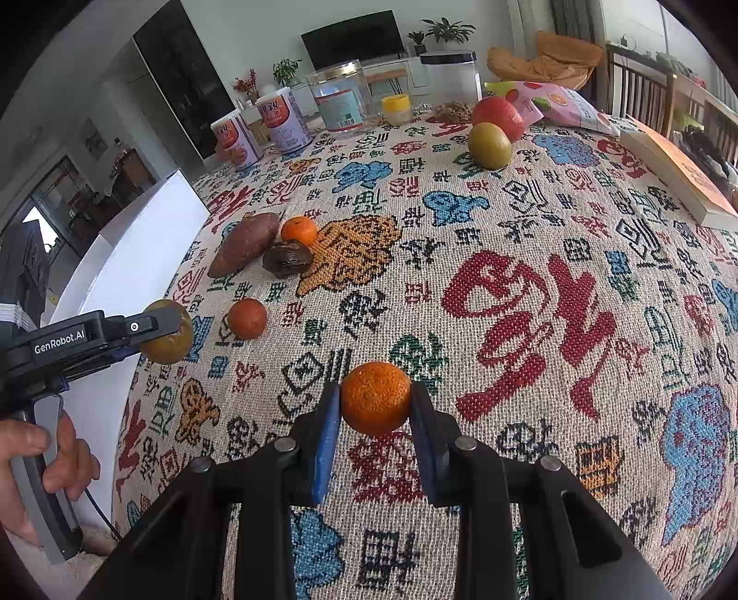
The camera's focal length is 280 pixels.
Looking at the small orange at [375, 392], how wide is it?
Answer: Around 0.028 metres.
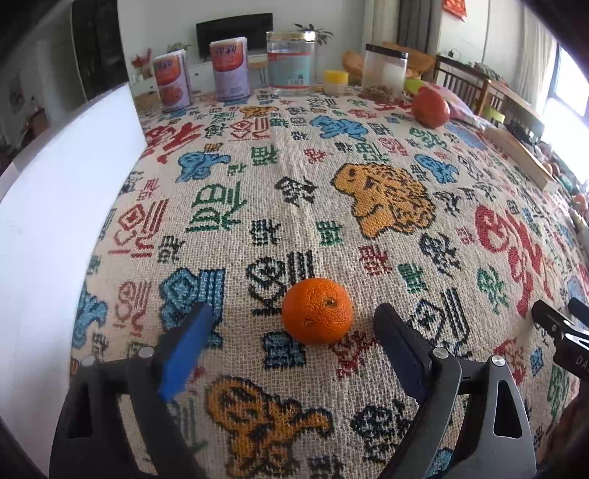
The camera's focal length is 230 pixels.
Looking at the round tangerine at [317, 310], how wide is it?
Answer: Around 0.032 metres.
